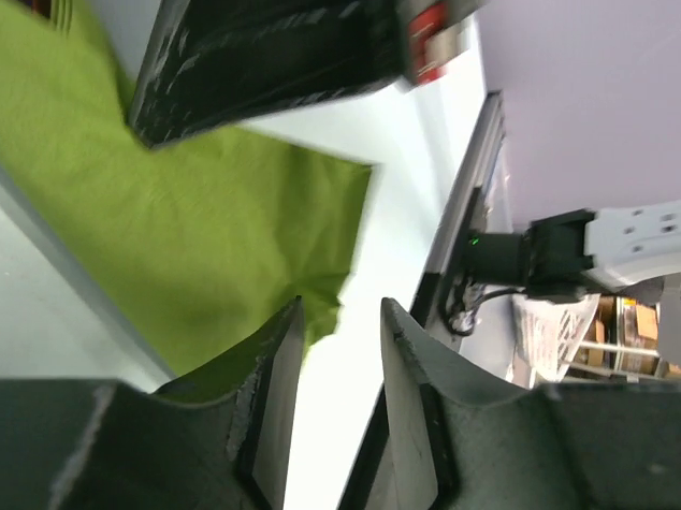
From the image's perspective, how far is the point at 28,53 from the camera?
112 mm

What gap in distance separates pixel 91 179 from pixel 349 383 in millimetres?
203

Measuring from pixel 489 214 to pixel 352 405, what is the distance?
412 millimetres

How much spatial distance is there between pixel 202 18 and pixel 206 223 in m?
0.074

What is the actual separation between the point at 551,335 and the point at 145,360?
0.822 metres

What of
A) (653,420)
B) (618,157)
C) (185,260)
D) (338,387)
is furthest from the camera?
(618,157)

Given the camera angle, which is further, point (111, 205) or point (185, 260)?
point (185, 260)

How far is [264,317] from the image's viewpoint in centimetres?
19.7

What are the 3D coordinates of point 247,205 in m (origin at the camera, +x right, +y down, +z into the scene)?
(-0.041, -0.022, 0.185)

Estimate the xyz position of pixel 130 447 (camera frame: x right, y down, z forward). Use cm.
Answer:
(-1.9, 1.8, 3.8)

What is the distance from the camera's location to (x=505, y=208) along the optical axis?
2.407 feet

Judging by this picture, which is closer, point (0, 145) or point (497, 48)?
point (0, 145)

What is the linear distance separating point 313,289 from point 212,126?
0.110 metres

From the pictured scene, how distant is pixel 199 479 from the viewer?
0.181ft

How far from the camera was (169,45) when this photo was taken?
0.384 ft

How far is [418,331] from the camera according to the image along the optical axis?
0.362ft

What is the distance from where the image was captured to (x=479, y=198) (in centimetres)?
52.8

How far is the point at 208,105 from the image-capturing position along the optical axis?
13.0cm

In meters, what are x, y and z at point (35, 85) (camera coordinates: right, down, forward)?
(-0.083, -0.046, 0.114)

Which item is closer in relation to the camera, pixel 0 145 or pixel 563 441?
pixel 563 441

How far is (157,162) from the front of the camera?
5.74 inches

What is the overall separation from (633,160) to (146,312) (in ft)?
2.418

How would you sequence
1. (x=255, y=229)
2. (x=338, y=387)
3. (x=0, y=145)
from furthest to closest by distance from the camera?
(x=338, y=387)
(x=255, y=229)
(x=0, y=145)
